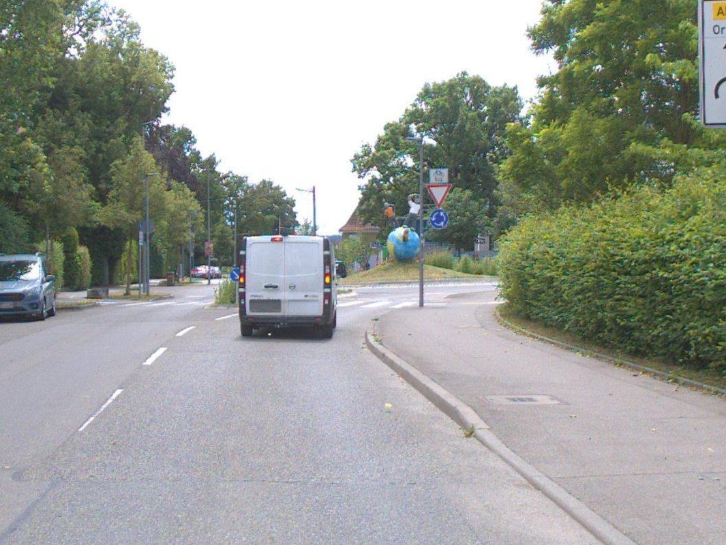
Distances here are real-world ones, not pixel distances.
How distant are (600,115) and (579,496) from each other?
2001 centimetres

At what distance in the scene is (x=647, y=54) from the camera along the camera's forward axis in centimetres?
2038

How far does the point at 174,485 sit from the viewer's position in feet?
24.5

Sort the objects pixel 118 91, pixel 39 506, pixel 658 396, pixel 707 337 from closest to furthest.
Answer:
pixel 39 506 → pixel 658 396 → pixel 707 337 → pixel 118 91

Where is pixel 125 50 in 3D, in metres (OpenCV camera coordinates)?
(-15.86, -14.11, 72.57)

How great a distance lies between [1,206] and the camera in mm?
41538

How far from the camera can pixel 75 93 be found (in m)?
71.0

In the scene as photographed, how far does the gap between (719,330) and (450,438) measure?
441cm

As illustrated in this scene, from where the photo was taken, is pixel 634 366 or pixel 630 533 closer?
pixel 630 533

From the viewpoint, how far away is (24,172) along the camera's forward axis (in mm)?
43616

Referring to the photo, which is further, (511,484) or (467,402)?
(467,402)

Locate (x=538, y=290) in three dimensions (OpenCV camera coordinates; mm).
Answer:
(3560, 349, 22601)

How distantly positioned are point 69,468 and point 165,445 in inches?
46.7

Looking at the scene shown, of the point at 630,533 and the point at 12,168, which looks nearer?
the point at 630,533

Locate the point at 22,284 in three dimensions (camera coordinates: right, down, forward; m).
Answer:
(-8.97, 0.31, 28.58)

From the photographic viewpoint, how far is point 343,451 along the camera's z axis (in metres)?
8.88

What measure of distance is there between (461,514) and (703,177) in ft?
37.1

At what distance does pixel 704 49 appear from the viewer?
1342 cm

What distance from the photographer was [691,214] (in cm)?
1431

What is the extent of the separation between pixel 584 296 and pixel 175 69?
61277 mm

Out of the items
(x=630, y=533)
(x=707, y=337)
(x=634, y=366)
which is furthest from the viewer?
(x=634, y=366)

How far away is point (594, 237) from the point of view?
56.2ft

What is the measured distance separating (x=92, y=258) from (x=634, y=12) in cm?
5279
